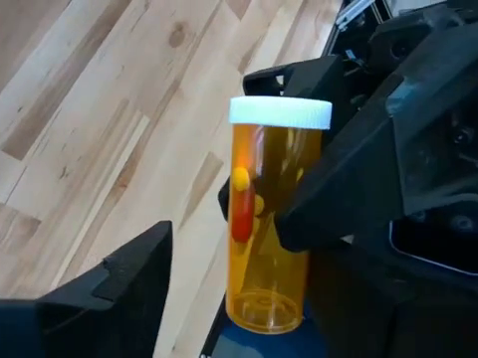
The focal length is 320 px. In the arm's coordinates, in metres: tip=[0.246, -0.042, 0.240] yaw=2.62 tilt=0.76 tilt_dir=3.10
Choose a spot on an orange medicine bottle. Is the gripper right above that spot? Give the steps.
Orange medicine bottle: pixel (280, 123)
Where the gripper would land: (47, 197)
Gap right in the picture ≈ -0.011 m, after correcting for the viewing angle (in raw pixels, the point is right of the landing spot)
Gap up in the picture ≈ 0.034 m
Picture right, in the arm's axes = (cos(yaw), sin(yaw)) = (cos(2.62), sin(2.62)) = (-0.867, 0.498)
Picture up, in the arm's axes = (-sin(yaw), cos(yaw)) = (-0.498, -0.867)
Move = gap right × picture right + gap up × picture up = -0.011 × (-0.867, 0.498) + 0.034 × (-0.498, -0.867) = (-0.007, -0.035) m
Target = tip + move = (0.246, -0.042) + (-0.007, -0.035) = (0.239, -0.077) m
Length of the move = √((-0.007)² + (-0.035)²) = 0.036 m
Lined up (within 0.02 m)? 0.036 ≥ 0.02, so no
